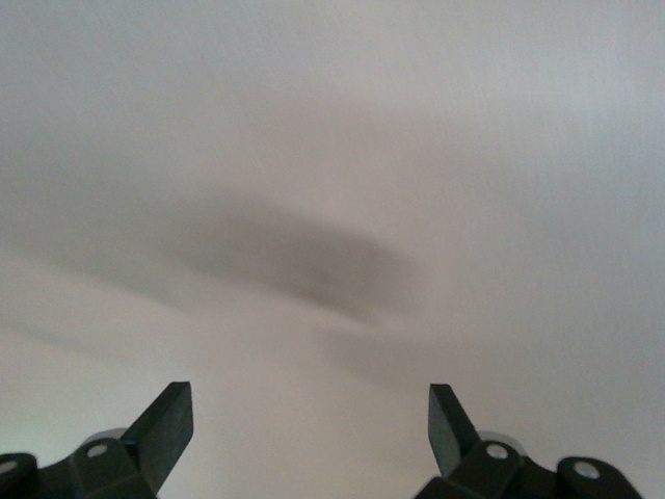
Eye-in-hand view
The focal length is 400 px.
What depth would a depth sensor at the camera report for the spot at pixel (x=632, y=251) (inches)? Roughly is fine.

7

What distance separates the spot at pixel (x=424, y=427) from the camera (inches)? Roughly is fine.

9

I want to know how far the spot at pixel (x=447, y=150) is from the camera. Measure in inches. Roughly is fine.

7

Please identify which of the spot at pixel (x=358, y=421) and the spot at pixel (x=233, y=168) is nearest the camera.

spot at pixel (x=233, y=168)

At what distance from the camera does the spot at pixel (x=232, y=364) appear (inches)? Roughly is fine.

9

